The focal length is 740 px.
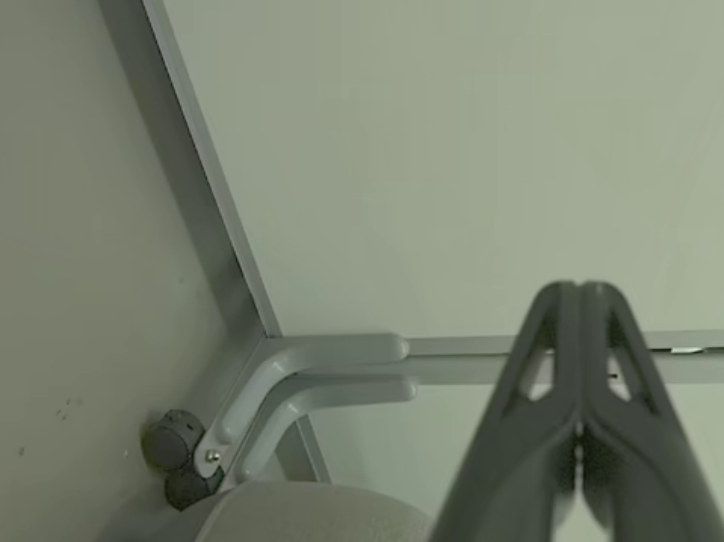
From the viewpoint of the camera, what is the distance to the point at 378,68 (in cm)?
75.2

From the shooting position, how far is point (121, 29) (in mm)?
851

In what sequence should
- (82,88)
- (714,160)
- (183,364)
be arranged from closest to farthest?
(714,160)
(82,88)
(183,364)

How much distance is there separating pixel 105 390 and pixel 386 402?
13.24 inches

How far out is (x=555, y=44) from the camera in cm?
68.5

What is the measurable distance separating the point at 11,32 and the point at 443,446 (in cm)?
68.1

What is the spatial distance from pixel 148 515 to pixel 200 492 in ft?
0.178

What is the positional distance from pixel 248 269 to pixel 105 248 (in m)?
0.167

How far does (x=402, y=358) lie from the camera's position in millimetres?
953

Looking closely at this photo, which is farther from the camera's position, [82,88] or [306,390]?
[306,390]

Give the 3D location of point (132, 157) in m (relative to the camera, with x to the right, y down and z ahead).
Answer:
(-0.236, -0.121, 0.871)

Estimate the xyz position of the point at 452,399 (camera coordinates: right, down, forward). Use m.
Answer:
(0.119, 0.169, 0.980)

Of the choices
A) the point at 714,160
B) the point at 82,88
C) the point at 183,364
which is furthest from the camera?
the point at 183,364

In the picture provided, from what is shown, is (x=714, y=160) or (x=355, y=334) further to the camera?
(x=355, y=334)

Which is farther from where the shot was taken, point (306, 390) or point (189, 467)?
point (306, 390)

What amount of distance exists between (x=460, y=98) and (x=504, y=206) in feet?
0.424

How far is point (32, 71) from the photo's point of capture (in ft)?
2.440

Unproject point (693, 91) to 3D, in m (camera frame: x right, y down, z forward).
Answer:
(0.316, -0.177, 0.667)

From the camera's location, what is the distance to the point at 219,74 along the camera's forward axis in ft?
2.636

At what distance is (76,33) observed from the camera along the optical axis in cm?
79.2

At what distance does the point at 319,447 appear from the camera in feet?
3.593

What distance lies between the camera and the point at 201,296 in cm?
98.1

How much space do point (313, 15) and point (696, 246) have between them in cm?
46.3
